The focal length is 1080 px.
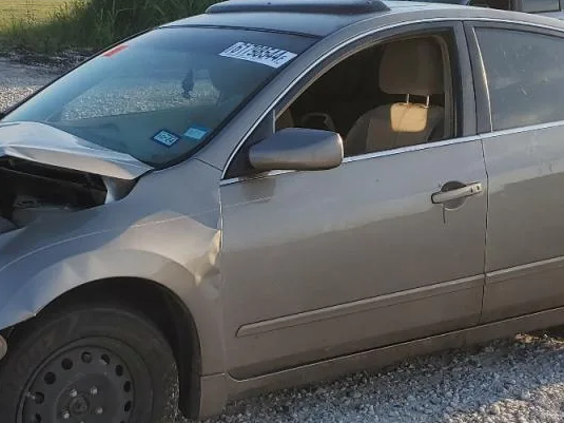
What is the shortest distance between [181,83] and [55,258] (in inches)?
48.6

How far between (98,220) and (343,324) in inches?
45.5

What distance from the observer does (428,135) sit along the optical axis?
15.0 ft

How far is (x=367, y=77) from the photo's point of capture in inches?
179

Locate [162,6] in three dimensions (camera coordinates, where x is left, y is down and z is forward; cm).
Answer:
(241, -411, 2175)

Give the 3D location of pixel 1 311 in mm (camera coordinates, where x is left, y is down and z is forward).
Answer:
(880, 314, 3305)

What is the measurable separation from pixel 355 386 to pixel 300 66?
153cm

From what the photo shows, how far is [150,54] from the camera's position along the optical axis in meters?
4.77

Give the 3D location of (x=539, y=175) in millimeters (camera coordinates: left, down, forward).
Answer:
(-1107, -151, 4801)

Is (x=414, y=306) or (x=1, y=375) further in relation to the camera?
(x=414, y=306)

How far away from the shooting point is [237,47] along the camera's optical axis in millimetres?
4525

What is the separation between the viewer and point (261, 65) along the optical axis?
4310mm

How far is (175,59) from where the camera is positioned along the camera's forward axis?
461 cm

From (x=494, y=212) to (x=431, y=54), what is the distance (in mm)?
721

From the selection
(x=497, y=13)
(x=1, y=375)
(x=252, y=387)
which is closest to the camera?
(x=1, y=375)

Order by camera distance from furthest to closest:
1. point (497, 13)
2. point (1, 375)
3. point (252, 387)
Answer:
point (497, 13), point (252, 387), point (1, 375)

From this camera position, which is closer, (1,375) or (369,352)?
(1,375)

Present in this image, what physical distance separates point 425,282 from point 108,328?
148 centimetres

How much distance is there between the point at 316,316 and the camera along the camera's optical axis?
4.17 metres

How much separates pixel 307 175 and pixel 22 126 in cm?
118

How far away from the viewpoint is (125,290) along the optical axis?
12.3ft

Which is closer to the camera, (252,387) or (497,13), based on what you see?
(252,387)

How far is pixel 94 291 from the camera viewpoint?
3.64m
